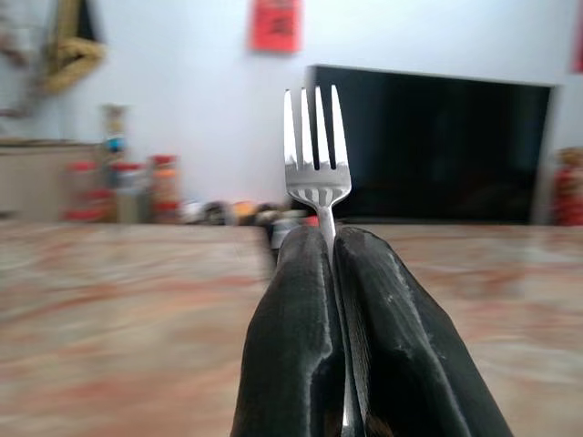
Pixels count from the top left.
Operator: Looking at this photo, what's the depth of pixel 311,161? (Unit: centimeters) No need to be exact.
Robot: 13 centimeters
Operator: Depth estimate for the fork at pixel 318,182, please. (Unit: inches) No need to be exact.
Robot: 5 inches
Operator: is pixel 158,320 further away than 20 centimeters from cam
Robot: yes
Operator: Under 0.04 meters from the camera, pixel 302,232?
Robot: no
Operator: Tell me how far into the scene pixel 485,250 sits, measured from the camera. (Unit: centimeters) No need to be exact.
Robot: 83 centimeters
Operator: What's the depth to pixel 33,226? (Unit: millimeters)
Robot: 863 millimeters
